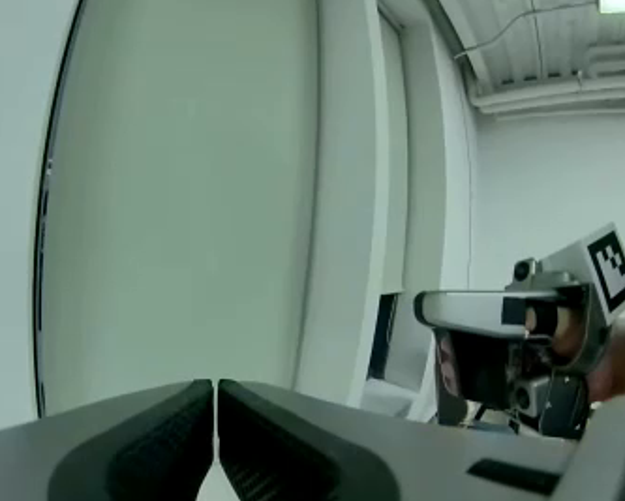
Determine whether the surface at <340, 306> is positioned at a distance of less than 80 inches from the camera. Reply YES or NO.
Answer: YES
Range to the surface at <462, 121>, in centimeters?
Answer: 206 centimeters
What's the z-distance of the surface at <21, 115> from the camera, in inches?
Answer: 9 inches
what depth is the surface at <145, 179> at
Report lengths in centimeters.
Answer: 53 centimeters
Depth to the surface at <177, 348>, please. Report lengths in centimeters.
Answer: 63 centimeters
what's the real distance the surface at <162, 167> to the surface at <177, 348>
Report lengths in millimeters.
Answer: 446 millimeters
